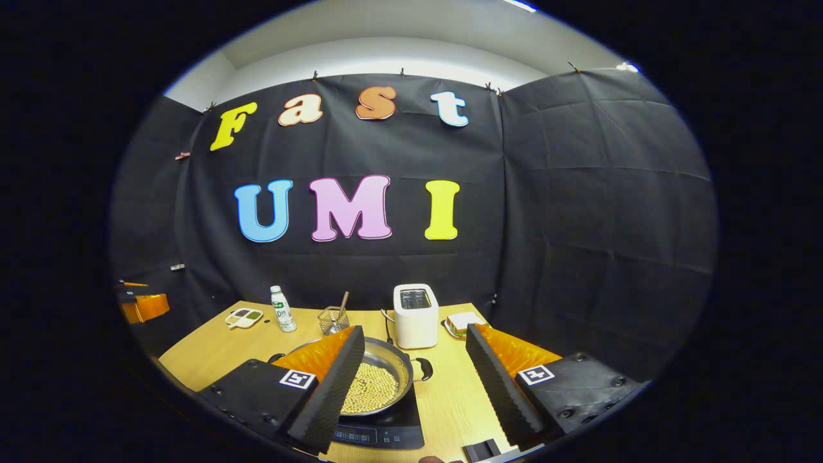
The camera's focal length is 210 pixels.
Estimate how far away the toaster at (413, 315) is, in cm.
56.0
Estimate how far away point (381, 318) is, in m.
0.752
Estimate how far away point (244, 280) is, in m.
0.809
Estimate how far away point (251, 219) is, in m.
0.779
